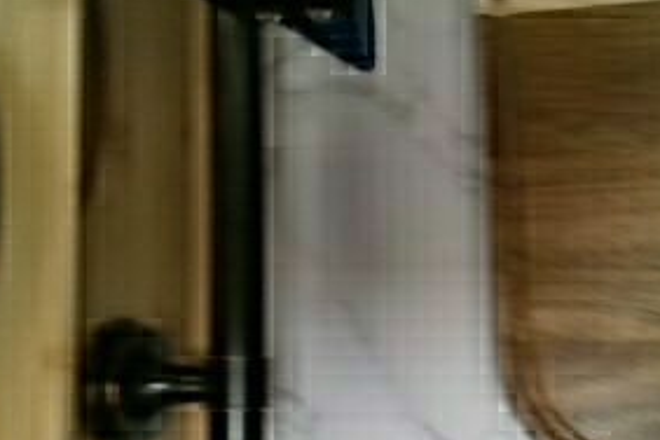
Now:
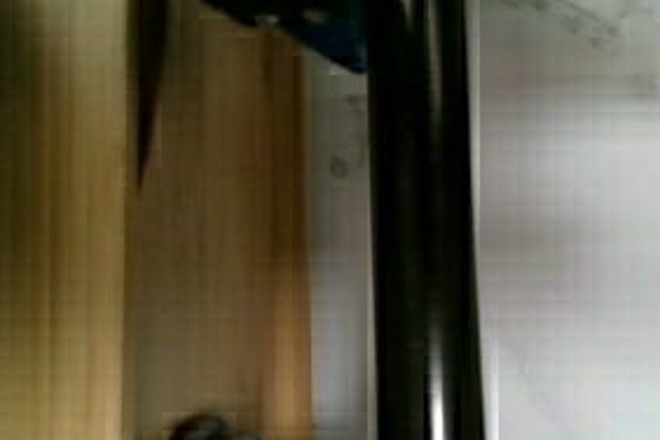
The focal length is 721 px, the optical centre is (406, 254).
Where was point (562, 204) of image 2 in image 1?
[377, 217]
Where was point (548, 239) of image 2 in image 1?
[368, 238]
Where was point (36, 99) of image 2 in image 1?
[43, 167]
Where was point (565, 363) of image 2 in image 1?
[374, 314]
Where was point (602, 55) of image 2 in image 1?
[404, 124]
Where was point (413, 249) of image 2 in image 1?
[228, 234]
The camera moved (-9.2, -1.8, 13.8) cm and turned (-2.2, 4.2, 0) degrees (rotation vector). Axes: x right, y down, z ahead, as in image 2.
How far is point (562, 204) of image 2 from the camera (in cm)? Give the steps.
Same point in image 1: (377, 217)
Lens distortion: small
Without the rotation = (377, 217) rotated by (2.2, -4.2, 0) degrees = (324, 189)
Parallax in x = 324 - 562 = -238 px
Pixels from centre = 324 - 406 = -82 px
Depth = (focal length · move right - pixels from centre · move ahead) / parallax = (721 · (-9.2) - (-82) · 13.8) / (-238) = (-6633.2 - (-1131.6)) / (-238) = -5501.6 / (-238) = 23.1 cm
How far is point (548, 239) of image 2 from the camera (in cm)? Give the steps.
Same point in image 1: (368, 238)
Lens distortion: small
Without the rotation = (368, 238) rotated by (2.2, -4.2, 0) degrees = (315, 210)
Parallax in x = 315 - 548 = -233 px
Pixels from centre = 315 - 406 = -91 px
Depth = (focal length · move right - pixels from centre · move ahead) / parallax = (721 · (-9.2) - (-91) · 13.8) / (-233) = (-6633.2 - (-1255.8)) / (-233) = -5377.4 / (-233) = 23.1 cm
